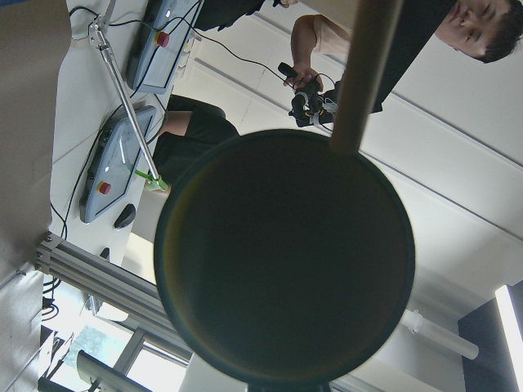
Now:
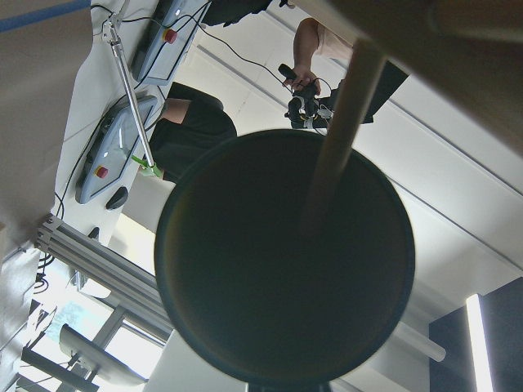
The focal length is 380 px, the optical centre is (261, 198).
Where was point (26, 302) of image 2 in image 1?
[35, 330]
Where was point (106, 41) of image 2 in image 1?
[94, 46]
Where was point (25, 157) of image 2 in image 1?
[10, 167]
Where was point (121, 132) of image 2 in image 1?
[121, 145]
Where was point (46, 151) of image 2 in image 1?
[35, 161]
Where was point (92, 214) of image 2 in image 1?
[100, 234]
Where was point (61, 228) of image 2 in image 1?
[62, 246]
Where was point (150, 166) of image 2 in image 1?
[155, 179]
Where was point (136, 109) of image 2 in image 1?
[135, 119]
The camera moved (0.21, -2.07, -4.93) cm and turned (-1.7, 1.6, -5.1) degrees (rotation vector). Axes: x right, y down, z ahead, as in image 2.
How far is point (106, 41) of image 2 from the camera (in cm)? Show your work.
Match in image 1: (94, 46)
Lens distortion: small
Without the rotation = (94, 46) rotated by (1.7, -1.6, 5.1) degrees = (94, 16)
Parallax in y = 16 − 41 = -25 px
Pixels from centre = 16 − 198 = -182 px
Depth = (focal length × move down − pixels from centre × move ahead) ÷ parallax = (380 × (-2.07) − (-182) × (-4.93)) ÷ (-25) = (-786.6 − 897.26) ÷ (-25) = -1683.86 ÷ (-25) = 67.4 cm
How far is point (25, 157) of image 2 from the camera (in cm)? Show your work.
Match in image 1: (10, 167)
Lens distortion: small
Without the rotation = (10, 167) rotated by (1.7, -1.6, 5.1) degrees = (-2, 132)
Parallax in x = -2 − 25 = -27 px
Pixels from centre = -2 − 261 = -263 px
Depth = (focal length × move right − pixels from centre × move ahead) ÷ parallax = (380 × 0.21 − (-263) × (-4.93)) ÷ (-27) = (79.8 − 1296.59) ÷ (-27) = -1216.79 ÷ (-27) = 45.1 cm
